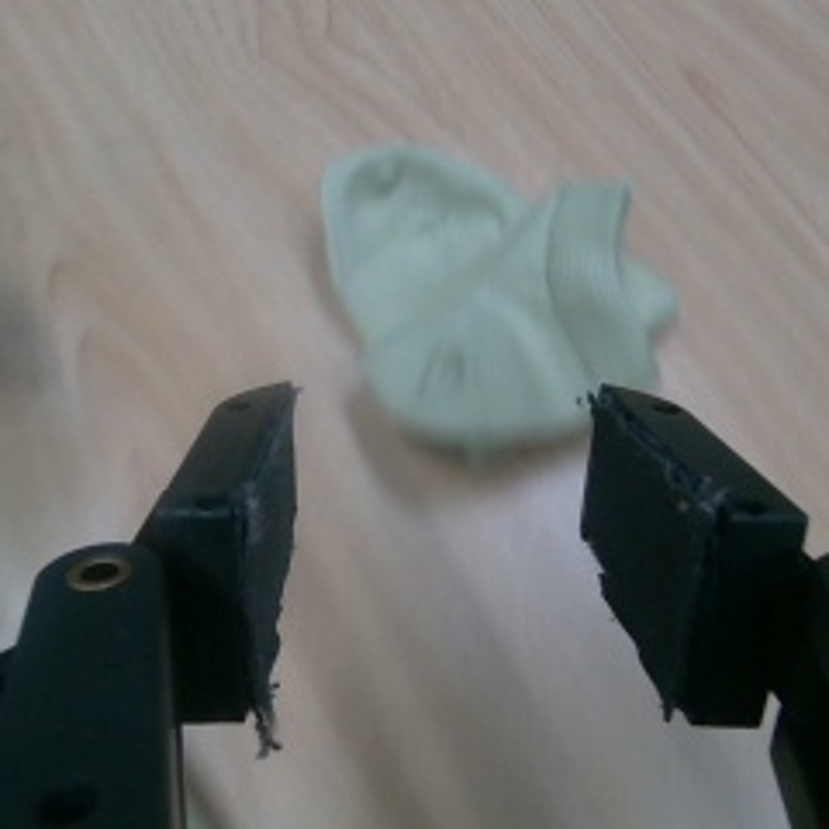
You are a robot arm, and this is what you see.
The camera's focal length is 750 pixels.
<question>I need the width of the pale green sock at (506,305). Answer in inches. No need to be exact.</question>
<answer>3 in.</answer>
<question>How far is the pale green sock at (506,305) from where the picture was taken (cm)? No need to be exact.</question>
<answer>20 cm.</answer>
